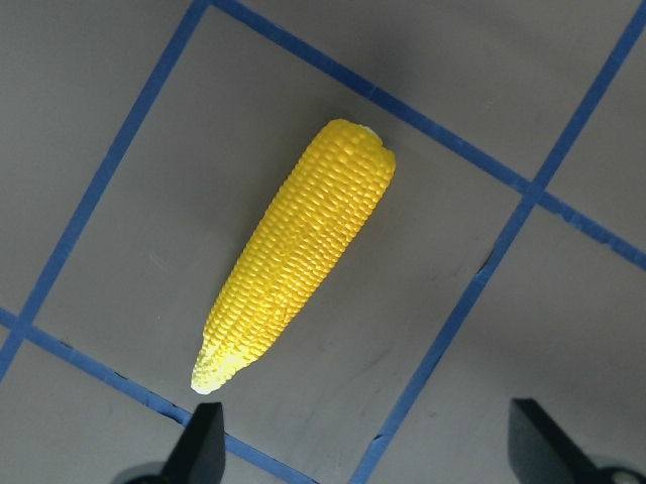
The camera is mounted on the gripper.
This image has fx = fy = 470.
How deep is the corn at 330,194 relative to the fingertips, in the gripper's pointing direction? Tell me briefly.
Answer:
The along-axis distance from the fingertips to the corn at 330,194 works out to 3.8 inches.
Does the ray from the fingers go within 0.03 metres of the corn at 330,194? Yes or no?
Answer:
no
